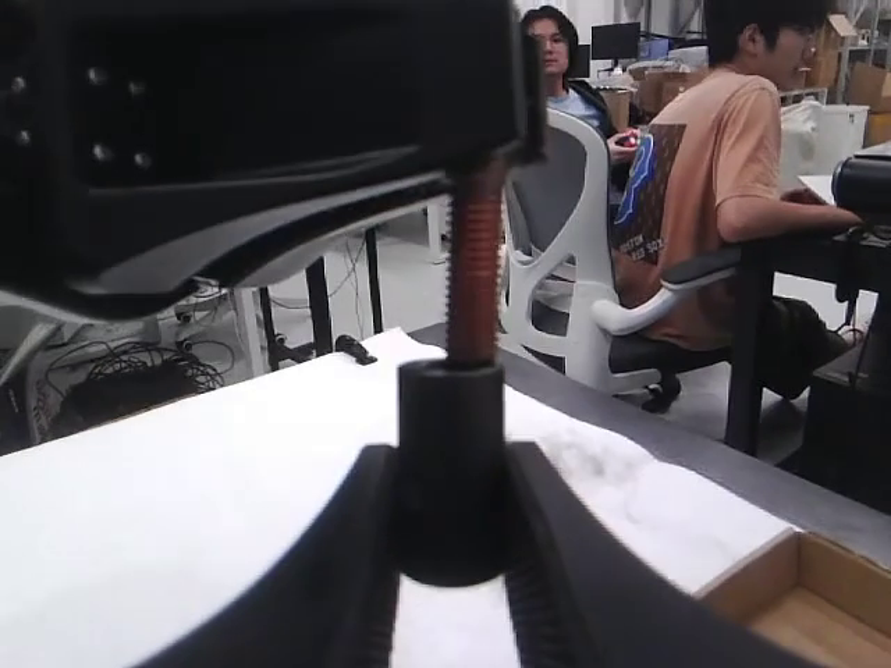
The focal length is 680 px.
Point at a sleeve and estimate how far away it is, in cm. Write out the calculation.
Position in the image: (448, 480)
Opposite edges: (398, 381), (503, 375)
Span in pixels = √((503 - 398)² + (381 - 375)²) = 105 px
Actual span ≈ 1.7 cm
Distance from the camera = focal length · actual span / span in pixels = 680 · 1.7 / 105 = 11.0 cm
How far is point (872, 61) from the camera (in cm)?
493.2
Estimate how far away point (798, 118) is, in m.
4.506
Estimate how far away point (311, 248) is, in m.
0.137
